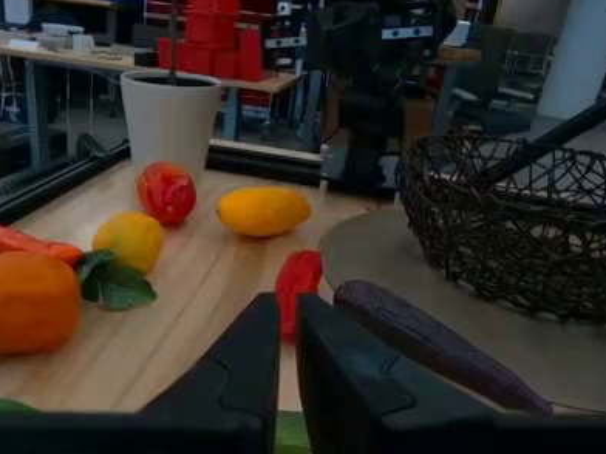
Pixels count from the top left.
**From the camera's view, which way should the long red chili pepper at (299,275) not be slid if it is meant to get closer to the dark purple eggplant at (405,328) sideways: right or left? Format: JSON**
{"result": "left"}

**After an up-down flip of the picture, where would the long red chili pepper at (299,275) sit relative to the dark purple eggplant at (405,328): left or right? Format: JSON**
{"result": "left"}

